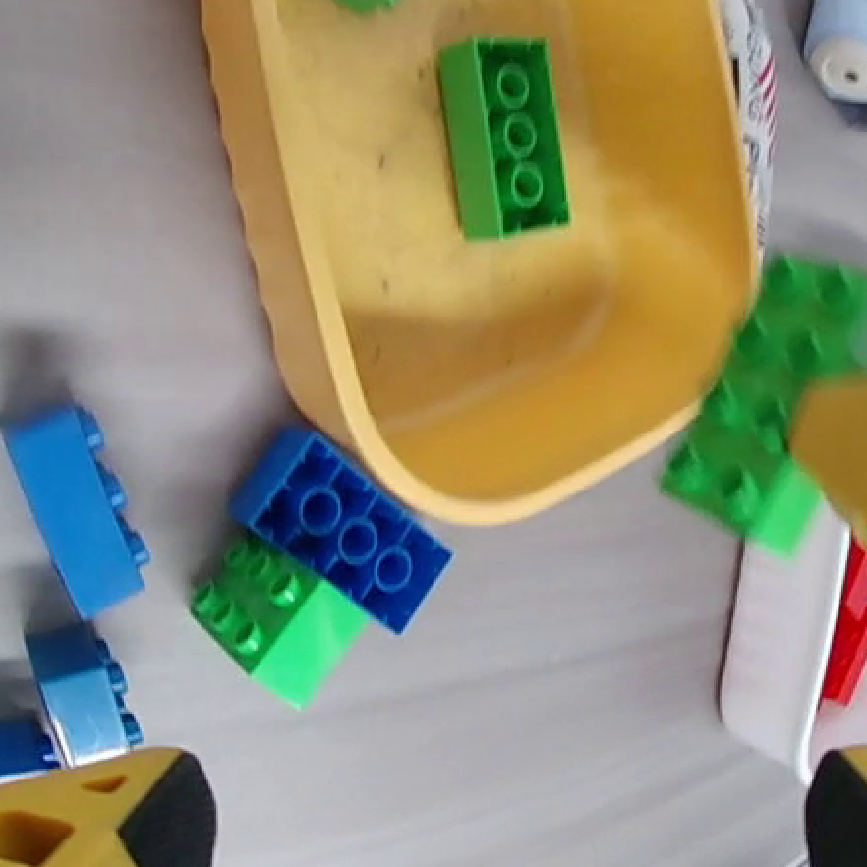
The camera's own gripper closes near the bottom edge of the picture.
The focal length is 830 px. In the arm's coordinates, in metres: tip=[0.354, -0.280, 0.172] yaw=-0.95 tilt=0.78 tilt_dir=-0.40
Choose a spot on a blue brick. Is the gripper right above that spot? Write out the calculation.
Blue brick: at (307, 498)
Spot straight below the gripper: (145, 574)
Gap right in the image ≈ 0.056 m
Gap up in the image ≈ 0.011 m
Image right, in the arm's axes = (cos(yaw), sin(yaw)) = (cos(-0.95), sin(-0.95)) = (0.582, -0.813)
Image up, in the arm's axes = (-sin(yaw), cos(yaw)) = (0.813, 0.582)
Move = gap right × image right + gap up × image up = 0.056 × (0.582, -0.813) + 0.011 × (0.813, 0.582) = (0.042, -0.039) m
Target = tip + move = (0.354, -0.280) + (0.042, -0.039) = (0.396, -0.319) m
Distance to move = √(0.042² + (-0.039)²) = 0.057 m
Lined up (within 0.02 m)? 0.057 ≥ 0.02, so no
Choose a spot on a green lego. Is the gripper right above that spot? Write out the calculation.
Green lego: at (498, 97)
Spot straight below the gripper: (145, 574)
Gap right in the image ≈ 0.113 m
Gap up in the image ≈ 0.133 m
Image right, in the arm's axes = (cos(yaw), sin(yaw)) = (cos(-0.95), sin(-0.95)) = (0.582, -0.813)
Image up, in the arm's axes = (-sin(yaw), cos(yaw)) = (0.813, 0.582)
Move = gap right × image right + gap up × image up = 0.113 × (0.582, -0.813) + 0.133 × (0.813, 0.582) = (0.174, -0.014) m
Target = tip + move = (0.354, -0.280) + (0.174, -0.014) = (0.528, -0.294) m
Distance to move = √(0.174² + (-0.014)²) = 0.175 m
Lined up (within 0.02 m)? 0.175 ≥ 0.02, so no
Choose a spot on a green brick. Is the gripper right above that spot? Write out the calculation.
Green brick: at (270, 610)
Spot straight below the gripper: (145, 574)
Gap right in the image ≈ 0.031 m
Gap up in the image ≈ -0.012 m
Image right, in the arm's axes = (cos(yaw), sin(yaw)) = (cos(-0.95), sin(-0.95)) = (0.582, -0.813)
Image up, in the arm's axes = (-sin(yaw), cos(yaw)) = (0.813, 0.582)
Move = gap right × image right + gap up × image up = 0.031 × (0.582, -0.813) + (-0.012) × (0.813, 0.582) = (0.008, -0.032) m
Target = tip + move = (0.354, -0.280) + (0.008, -0.032) = (0.362, -0.312) m
Distance to move = √(0.008² + (-0.032)²) = 0.033 m
Lined up (within 0.02 m)? 0.033 ≥ 0.02, so no
